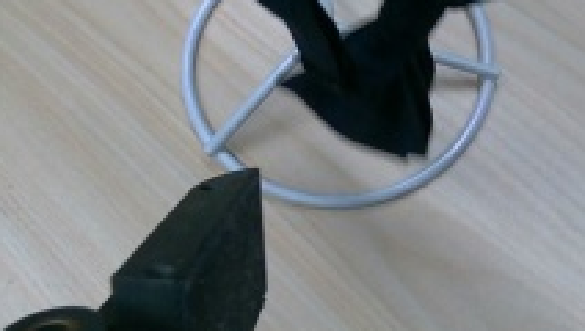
> Measure how much further back the spot at <37, 42> is relative to the spot at <420, 302>.
1. 1.4 in
2. 0.7 in
3. 2.7 in
4. 0.4 in
3.
> Find the distance between the spot at <194, 202> and the camera.
1. 0.8 in
2. 3.5 in
3. 0.4 in
4. 1.7 in
2.
> the camera and the spot at <100, 155> more than 25 in apart?
1. Yes
2. No
2.
> Please report the distance between the lens and the spot at <1, 78>.
1. 11.4 in
2. 5.3 in
1.
